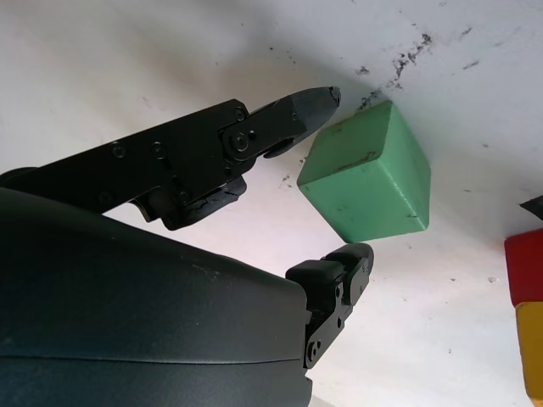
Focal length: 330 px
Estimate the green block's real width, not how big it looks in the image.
Looks like 2.6 inches.

